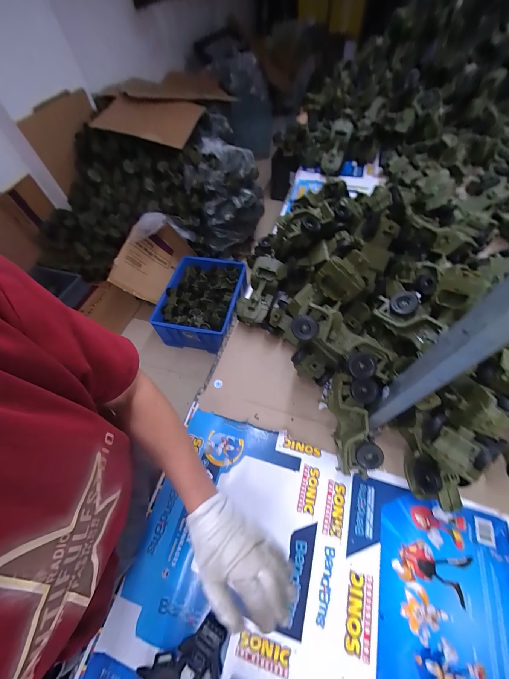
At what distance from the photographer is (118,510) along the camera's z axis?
299mm

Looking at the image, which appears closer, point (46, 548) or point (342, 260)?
point (46, 548)

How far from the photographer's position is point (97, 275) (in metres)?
1.666

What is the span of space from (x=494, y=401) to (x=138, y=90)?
100.21 inches

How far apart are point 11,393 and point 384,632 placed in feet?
1.893

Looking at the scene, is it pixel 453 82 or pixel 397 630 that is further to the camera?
pixel 453 82

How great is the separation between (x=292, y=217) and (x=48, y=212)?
1820 millimetres

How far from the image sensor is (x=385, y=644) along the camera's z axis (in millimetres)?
374

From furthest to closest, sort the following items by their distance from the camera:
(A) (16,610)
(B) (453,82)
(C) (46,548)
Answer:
(B) (453,82)
(C) (46,548)
(A) (16,610)

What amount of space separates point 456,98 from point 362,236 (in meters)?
1.197

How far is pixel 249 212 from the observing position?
157.4 centimetres

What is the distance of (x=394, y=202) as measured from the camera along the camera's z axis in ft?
1.889

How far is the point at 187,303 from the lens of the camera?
1401mm

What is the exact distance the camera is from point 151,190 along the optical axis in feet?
4.992

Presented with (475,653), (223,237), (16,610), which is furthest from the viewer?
(223,237)

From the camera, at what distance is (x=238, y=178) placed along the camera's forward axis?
1412 mm

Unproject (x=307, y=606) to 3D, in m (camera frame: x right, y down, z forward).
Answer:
(0.082, 0.417, 0.396)

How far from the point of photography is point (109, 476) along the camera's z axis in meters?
0.263

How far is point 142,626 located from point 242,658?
0.157 meters

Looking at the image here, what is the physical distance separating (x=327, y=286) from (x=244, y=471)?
0.392m

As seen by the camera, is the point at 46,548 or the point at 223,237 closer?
the point at 46,548

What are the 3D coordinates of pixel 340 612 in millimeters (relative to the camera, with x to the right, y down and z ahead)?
(133, 420, 392)

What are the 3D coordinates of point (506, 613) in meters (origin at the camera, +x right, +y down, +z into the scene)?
(0.375, 0.408, 0.379)
